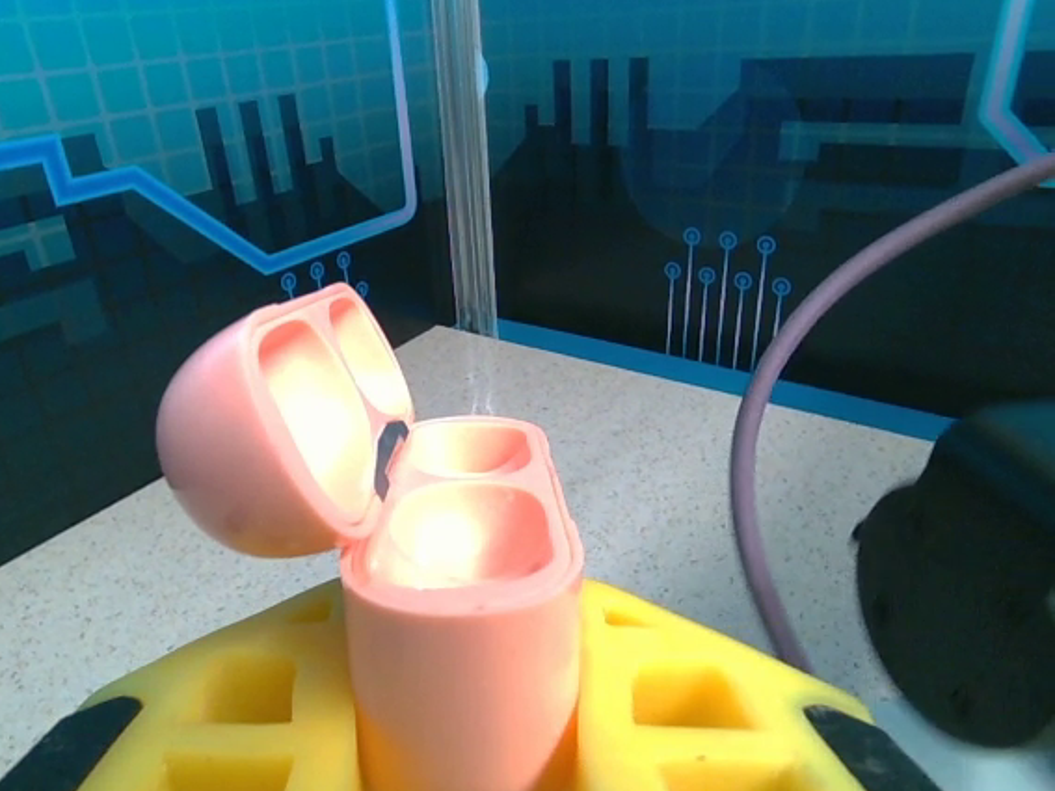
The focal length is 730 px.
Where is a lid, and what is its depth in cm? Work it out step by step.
Position in the image: (276, 415)
Edge pixels: (246, 318), (327, 547)
Size in pixels = sqrt((327 - 246)^2 + (547 - 318)^2) = 243 px
True size ≈ 2.0 cm
Depth = focal length * true size / size in pixels = 730 * 2.0 / 243 = 6.0 cm
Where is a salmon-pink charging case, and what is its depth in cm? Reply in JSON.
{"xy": [296, 453], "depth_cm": 5.6}
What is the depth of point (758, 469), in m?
0.579
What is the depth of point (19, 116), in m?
0.501
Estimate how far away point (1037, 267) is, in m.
0.557
